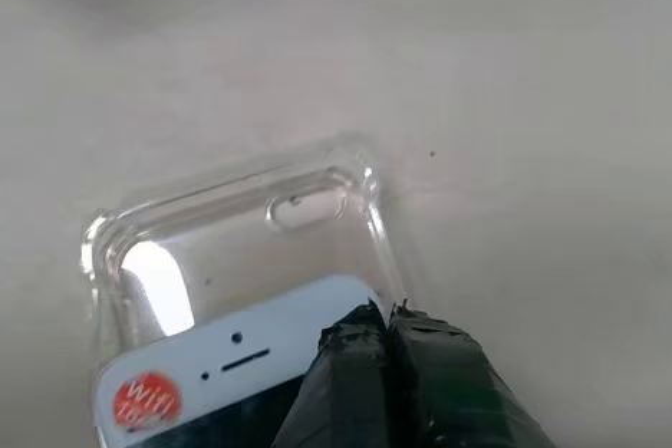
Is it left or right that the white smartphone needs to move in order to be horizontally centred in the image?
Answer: right
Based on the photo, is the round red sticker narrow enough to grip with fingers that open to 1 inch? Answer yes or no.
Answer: yes
